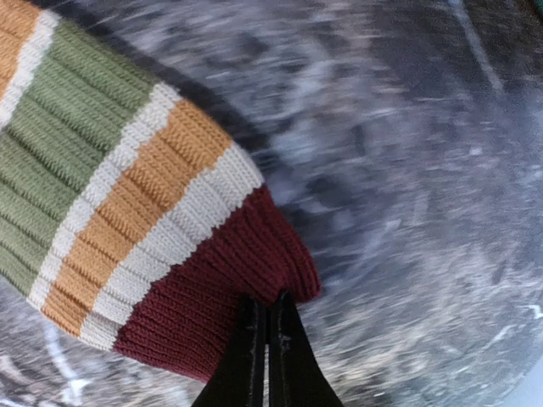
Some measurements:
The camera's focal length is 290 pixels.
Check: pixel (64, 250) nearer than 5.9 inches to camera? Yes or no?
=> yes
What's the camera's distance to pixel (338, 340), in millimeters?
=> approximately 106 millimeters
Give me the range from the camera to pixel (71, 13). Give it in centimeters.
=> approximately 5.2 centimeters
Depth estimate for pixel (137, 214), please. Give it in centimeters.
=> approximately 6.6 centimeters
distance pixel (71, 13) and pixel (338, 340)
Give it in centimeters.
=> approximately 14.2 centimeters
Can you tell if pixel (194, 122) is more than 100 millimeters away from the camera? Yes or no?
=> no
